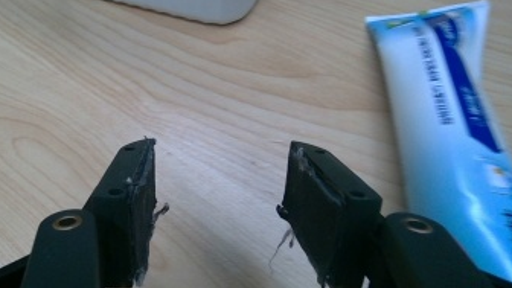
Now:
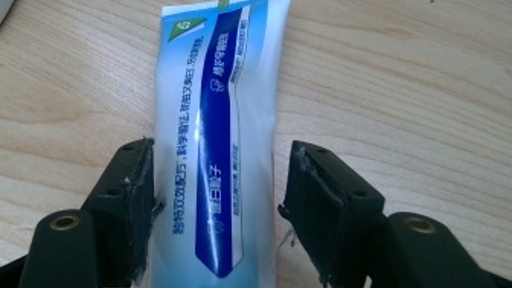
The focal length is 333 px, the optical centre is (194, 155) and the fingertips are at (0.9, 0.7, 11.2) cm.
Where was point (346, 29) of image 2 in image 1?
out of view
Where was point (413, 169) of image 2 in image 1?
out of view
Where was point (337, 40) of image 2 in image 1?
out of view
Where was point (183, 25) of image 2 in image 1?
[395, 22]
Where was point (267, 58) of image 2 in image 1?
[477, 42]
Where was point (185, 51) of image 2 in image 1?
[409, 32]
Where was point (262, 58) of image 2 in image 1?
[478, 40]
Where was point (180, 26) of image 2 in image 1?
[392, 23]
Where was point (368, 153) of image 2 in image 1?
out of view
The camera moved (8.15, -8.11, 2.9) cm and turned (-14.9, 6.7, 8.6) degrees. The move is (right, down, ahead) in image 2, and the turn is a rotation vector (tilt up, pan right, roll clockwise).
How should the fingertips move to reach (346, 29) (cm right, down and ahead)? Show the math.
In image 1: out of view, so can't triangulate
Depth by eye ~ 15.4 cm
Right of the camera = (x - centre x) * depth / focal length = (346 - 194) * 15.4 / 333 = 7.0 cm
Down from the camera = (y - centre y) * depth / focal length = (29 - 155) * 15.4 / 333 = -5.8 cm
From the fingertips = (right, down, depth) - fingertips = (7.0, -5.8, 15.4) - (0.9, 0.7, 11.2) = (6.1, -6.5, 4.2) cm
Between the fingers? no
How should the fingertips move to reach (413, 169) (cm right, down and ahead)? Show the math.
In image 1: out of view, so can't triangulate
Depth by eye ~ 13.5 cm
Right of the camera = (x - centre x) * depth / focal length = (413 - 194) * 13.5 / 333 = 8.9 cm
Down from the camera = (y - centre y) * depth / focal length = (169 - 155) * 13.5 / 333 = 0.6 cm
From the fingertips = (right, down, depth) - fingertips = (8.9, 0.6, 13.5) - (0.9, 0.7, 11.2) = (8.0, -0.1, 2.3) cm
Between the fingers? no
